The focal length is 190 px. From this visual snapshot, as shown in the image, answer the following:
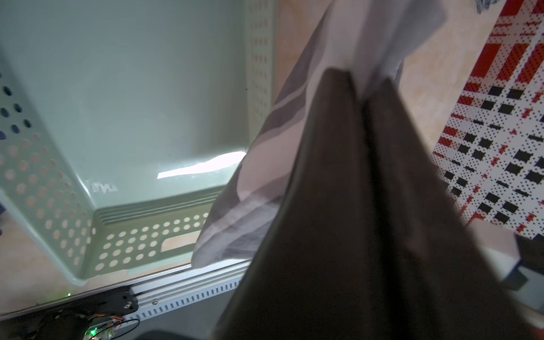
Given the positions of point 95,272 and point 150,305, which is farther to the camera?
point 150,305

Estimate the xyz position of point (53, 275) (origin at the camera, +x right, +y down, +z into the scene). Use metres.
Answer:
(-0.300, 0.141, 0.262)

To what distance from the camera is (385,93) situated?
0.237 ft

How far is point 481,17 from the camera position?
1.093ft

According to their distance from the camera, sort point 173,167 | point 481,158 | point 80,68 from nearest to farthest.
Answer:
1. point 80,68
2. point 173,167
3. point 481,158

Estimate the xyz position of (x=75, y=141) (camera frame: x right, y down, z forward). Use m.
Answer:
(-0.254, -0.032, 0.247)

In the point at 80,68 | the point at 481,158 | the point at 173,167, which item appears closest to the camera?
the point at 80,68

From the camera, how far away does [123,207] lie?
262mm

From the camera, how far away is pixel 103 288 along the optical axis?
0.300m

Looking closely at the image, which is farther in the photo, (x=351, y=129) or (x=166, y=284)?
(x=166, y=284)

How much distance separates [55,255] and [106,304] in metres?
0.153

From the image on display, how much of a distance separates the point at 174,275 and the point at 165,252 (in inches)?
3.49

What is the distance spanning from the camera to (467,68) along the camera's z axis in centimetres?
39.4

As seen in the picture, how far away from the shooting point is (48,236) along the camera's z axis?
222mm

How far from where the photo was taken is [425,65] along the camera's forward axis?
0.390 meters

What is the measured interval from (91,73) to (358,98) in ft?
0.949

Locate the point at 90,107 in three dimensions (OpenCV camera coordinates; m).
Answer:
(-0.223, -0.070, 0.235)

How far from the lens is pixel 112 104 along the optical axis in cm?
24.0

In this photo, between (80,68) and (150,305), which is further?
(150,305)

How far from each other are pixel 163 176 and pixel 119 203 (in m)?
0.063

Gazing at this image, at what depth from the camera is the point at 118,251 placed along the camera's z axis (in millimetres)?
250

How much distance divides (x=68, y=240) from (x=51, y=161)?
93 millimetres

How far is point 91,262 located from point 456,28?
67.3 centimetres
